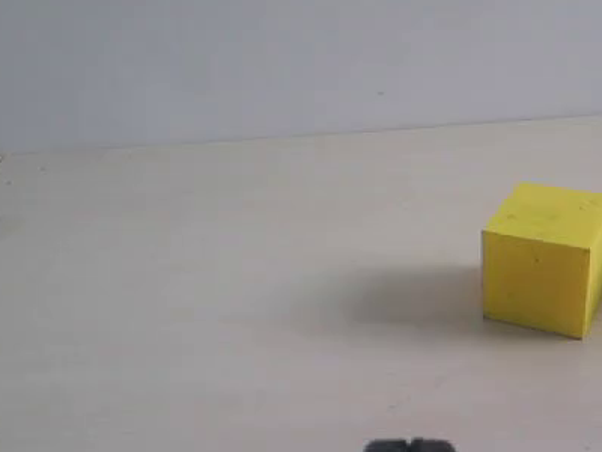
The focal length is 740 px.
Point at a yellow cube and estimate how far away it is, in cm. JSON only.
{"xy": [547, 241], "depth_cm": 38.4}
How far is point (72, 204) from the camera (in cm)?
58.4
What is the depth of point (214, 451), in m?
0.36
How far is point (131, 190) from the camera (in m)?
0.60
